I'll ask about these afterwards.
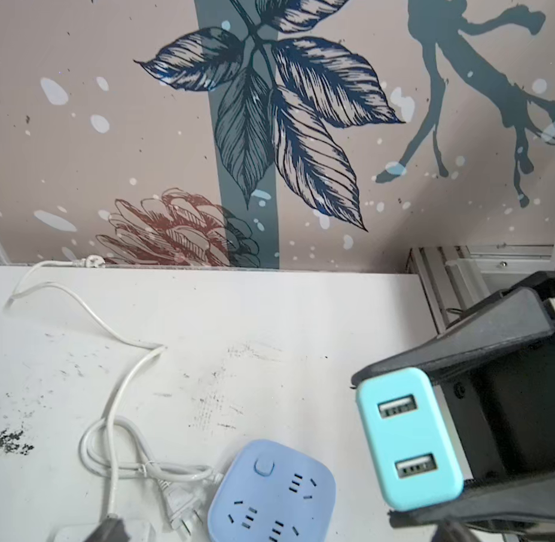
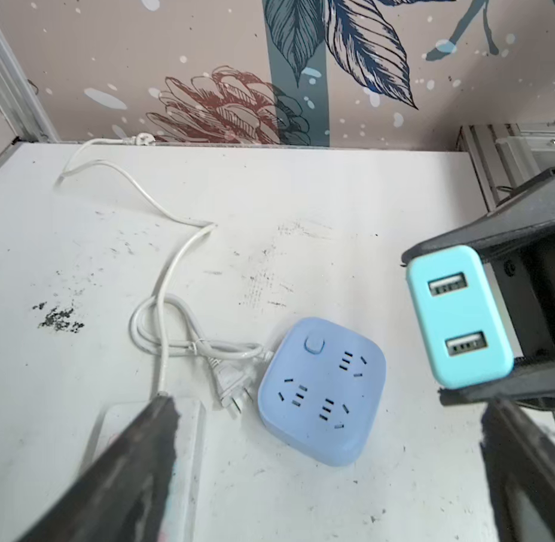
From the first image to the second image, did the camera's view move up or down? down
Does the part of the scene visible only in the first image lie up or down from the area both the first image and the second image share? up
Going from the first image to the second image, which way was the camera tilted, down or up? down
